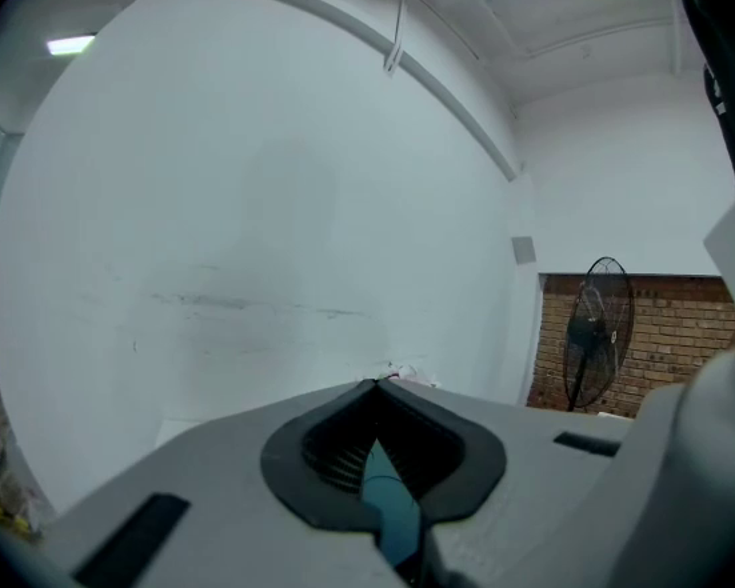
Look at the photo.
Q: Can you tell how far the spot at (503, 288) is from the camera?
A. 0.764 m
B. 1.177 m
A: B
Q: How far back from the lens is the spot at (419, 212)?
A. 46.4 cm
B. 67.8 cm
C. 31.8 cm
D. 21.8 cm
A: B
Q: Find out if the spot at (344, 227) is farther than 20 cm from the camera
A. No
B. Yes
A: B
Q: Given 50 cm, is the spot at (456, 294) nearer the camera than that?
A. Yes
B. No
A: B
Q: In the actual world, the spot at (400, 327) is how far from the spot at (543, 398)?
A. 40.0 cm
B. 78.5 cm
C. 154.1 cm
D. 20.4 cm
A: C
